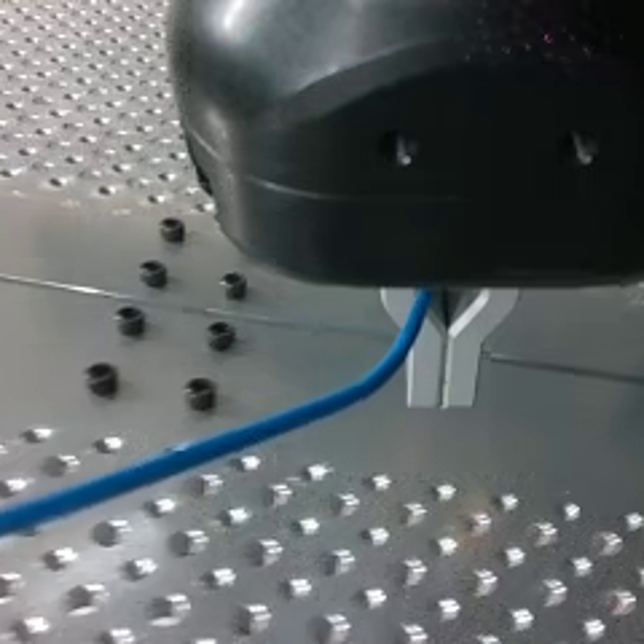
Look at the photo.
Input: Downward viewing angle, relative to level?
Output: About 38 degrees.
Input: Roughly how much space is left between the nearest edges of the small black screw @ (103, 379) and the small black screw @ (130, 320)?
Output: About 0.8 inches.
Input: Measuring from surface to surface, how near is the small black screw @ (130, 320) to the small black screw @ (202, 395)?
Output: About 1.3 inches.
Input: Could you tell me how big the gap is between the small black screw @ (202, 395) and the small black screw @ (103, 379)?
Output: About 0.8 inches.
